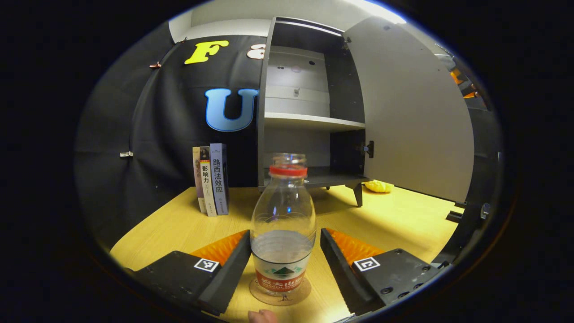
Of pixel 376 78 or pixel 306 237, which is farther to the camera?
pixel 376 78

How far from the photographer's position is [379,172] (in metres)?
0.377

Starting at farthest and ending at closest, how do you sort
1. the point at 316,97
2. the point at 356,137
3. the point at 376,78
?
1. the point at 316,97
2. the point at 356,137
3. the point at 376,78

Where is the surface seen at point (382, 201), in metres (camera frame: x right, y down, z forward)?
(0.426, 0.192, 0.509)

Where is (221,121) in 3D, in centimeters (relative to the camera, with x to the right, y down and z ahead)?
(-35.7, -25.9, 70.3)

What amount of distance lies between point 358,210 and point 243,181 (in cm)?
61.1

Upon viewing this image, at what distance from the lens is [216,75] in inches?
25.71

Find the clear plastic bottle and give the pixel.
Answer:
(282, 233)

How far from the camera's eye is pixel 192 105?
0.635 m

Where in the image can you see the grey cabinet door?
[412, 112]

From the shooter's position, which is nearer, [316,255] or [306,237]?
[306,237]

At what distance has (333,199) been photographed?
0.580 meters

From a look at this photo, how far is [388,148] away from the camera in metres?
0.340

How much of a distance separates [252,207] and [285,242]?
0.461 m

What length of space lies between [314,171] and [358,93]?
405 millimetres

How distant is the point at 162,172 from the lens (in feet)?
2.046

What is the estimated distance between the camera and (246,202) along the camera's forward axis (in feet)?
1.879

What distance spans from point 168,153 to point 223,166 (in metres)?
0.508

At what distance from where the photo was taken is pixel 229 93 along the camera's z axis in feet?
2.264

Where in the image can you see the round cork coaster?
(272, 299)
